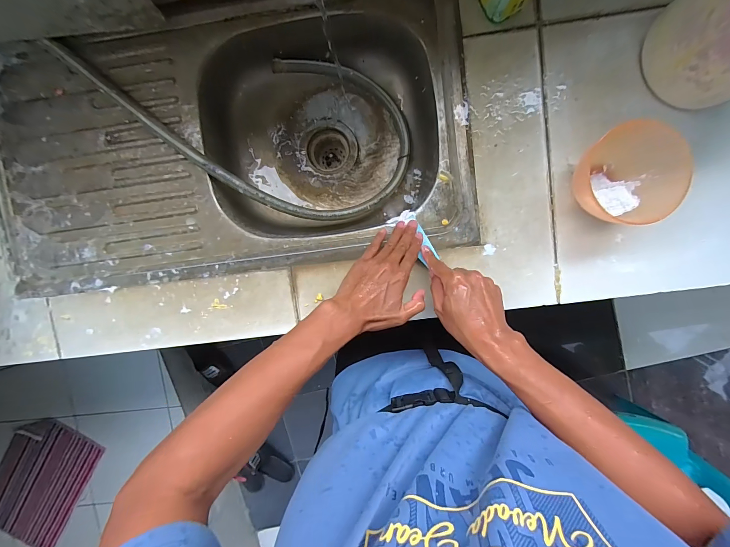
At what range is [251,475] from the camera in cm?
142.4

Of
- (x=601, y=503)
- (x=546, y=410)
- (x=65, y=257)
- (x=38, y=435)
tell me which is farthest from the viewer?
(x=38, y=435)

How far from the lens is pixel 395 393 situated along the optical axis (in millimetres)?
426

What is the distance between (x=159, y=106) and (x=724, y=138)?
823mm

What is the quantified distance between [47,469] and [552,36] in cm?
222.0

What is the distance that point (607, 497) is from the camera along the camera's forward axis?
0.222 meters

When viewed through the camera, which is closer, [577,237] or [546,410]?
[546,410]

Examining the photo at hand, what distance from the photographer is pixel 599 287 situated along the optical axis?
0.471 meters

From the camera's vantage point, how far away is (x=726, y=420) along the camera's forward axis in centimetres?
132.9

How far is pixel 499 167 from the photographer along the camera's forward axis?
0.453 m

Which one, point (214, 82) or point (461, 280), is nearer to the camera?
point (461, 280)

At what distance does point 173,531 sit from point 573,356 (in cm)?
165.6

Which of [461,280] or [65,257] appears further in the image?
[65,257]

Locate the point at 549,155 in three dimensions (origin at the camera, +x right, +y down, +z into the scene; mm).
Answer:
(268, -172, 450)

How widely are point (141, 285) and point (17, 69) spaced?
38.0 cm

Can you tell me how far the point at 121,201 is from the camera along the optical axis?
486 millimetres

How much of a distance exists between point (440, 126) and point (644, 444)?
0.449 meters

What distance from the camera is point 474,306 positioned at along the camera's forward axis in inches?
14.63

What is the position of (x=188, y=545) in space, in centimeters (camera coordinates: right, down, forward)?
(-12.0, 18.4, 20.9)

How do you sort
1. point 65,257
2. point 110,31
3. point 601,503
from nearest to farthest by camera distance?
point 601,503
point 110,31
point 65,257

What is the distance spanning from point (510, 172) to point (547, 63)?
158 millimetres

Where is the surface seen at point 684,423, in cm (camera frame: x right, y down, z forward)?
(137.7, 64.8, 133.3)

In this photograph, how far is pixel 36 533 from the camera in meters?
1.358
